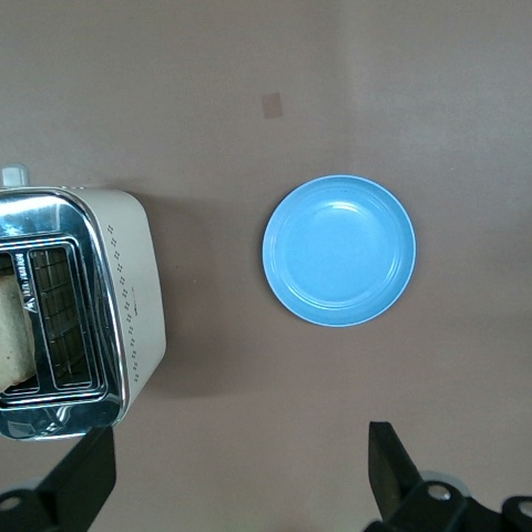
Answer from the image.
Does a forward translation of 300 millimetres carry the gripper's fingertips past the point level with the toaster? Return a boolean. True
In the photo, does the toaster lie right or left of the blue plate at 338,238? left
